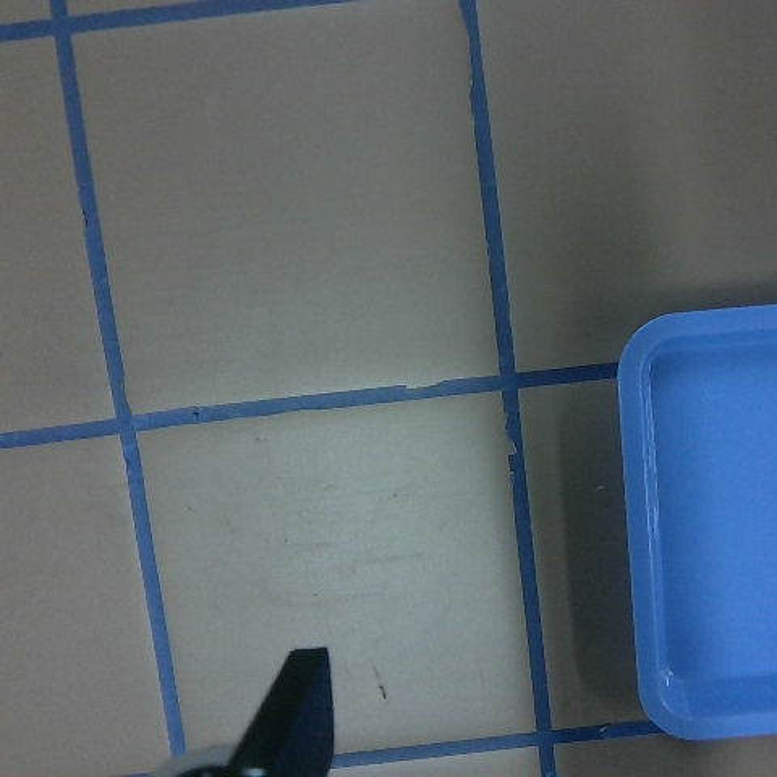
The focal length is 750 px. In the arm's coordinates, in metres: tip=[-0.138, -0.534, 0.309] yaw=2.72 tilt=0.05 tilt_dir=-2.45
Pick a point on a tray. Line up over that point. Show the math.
Tray: pixel (760, 408)
Where the gripper would land: (509, 448)
Offset right in the picture ≈ 0.159 m
Offset up in the picture ≈ 0.023 m
Picture right, in the arm's axes = (cos(yaw), sin(yaw)) = (cos(2.72), sin(2.72)) = (-0.912, 0.409)
Picture up, in the arm's axes = (-sin(yaw), cos(yaw)) = (-0.409, -0.912)
Move = offset right × picture right + offset up × picture up = 0.159 × (-0.912, 0.409) + 0.023 × (-0.409, -0.912) = (-0.154, 0.044) m
Target = tip + move = (-0.138, -0.534) + (-0.154, 0.044) = (-0.292, -0.490) m
Distance to move = √((-0.154)² + 0.044²) = 0.160 m
Lined up before moving (within 0.02 m)? 0.160 ≥ 0.02, so no
